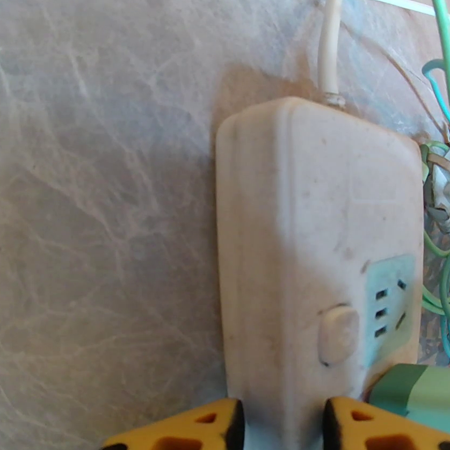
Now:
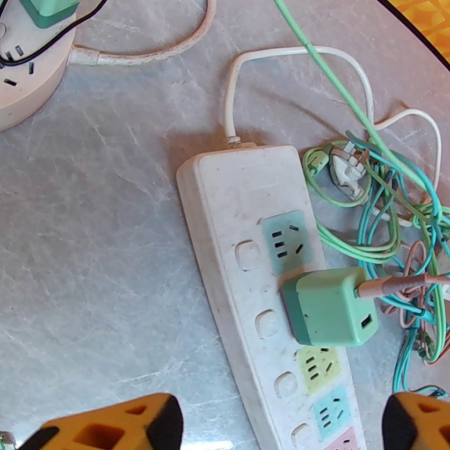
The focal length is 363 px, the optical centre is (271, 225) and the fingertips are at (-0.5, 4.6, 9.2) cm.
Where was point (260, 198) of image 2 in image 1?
[373, 223]
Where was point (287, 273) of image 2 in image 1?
[378, 363]
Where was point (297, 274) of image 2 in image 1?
[389, 366]
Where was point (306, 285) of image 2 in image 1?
[431, 403]
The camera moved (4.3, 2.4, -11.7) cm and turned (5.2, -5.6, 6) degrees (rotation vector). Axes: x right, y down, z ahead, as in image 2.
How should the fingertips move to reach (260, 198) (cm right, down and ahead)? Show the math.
In image 1: (373, 223)
Lens distortion: small
Corrected for the turn = (373, 223) rotated by (-5.2, 5.6, -6) degrees = (414, 244)
Parallax in x = 414 − 260 = 154 px
Pixels from centre = 414 − 271 = 143 px
Depth = (focal length × move right − pixels from centre × move ahead) / parallax = (363 × 4.3 − 143 × (-11.7)) / 154 = (1560.9 − (-1673.1)) / 154 = 3234 / 154 = 21.0 cm
Right of the camera = (x − centre x) × depth / focal length = (260 − 271) × 21.0 / 363 = -0.6 cm
Down from the camera = (y − centre y) × depth / focal length = (198 − 225) × 21.0 / 363 = -1.6 cm
Offset = (right, down, depth) − fingertips = (-0.6, -1.6, 21.0) − (-0.5, 4.6, 9.2) = (-0.1, -6.2, 11.8) cm
Between the fingers? no
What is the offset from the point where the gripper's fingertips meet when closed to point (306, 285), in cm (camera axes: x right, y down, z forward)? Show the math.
In image 1: (431, 403)
Lens distortion: too large to triangulate
Estimated depth ≈ 19.6 cm
Right of the camera = (x − centre x) × depth / focal length = (306 − 271) × 19.6 / 363 = 1.9 cm
Down from the camera = (y − centre y) × depth / focal length = (285 − 225) × 19.6 / 363 = 3.2 cm
Offset = (right, down, depth) − fingertips = (1.9, 3.2, 19.6) − (-0.5, 4.6, 9.2) = (2.4, -1.4, 10.4) cm
Between the fingers? no
